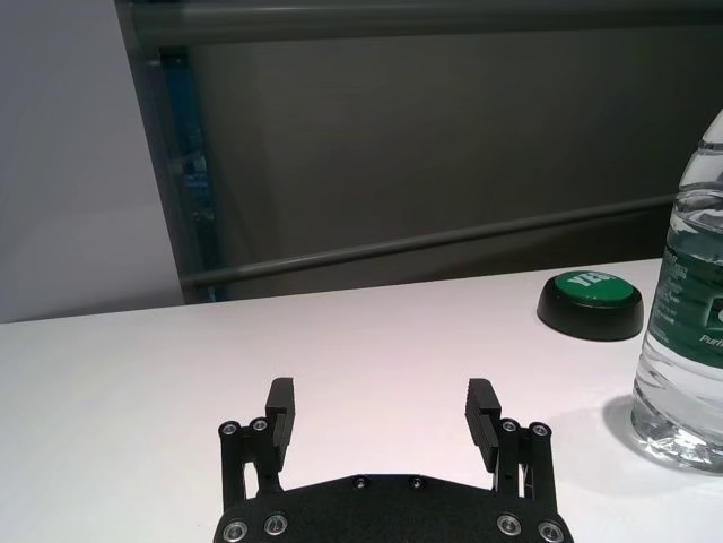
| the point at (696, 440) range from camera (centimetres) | 24 |
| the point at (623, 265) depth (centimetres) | 52 |
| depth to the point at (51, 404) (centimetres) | 33 |
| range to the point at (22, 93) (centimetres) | 40 |
